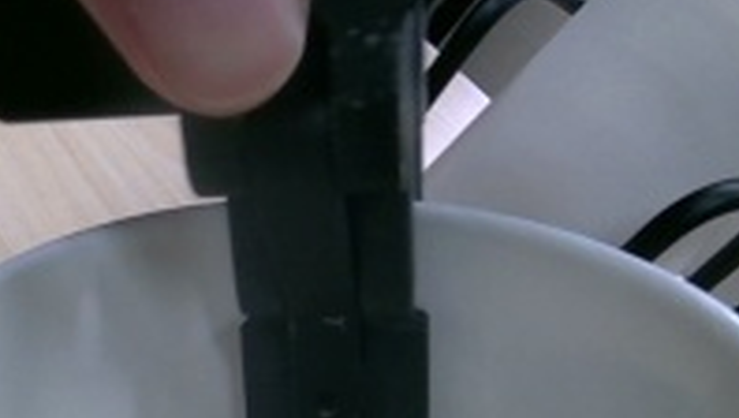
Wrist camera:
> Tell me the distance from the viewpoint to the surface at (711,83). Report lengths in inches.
7.3 in.
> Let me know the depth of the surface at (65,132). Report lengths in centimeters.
28.4 cm.
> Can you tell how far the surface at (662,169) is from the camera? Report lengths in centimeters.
19.3 cm.
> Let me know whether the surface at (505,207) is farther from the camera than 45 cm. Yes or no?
No.
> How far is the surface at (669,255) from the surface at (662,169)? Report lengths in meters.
0.022 m.
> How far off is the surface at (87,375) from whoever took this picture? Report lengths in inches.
3.5 in.
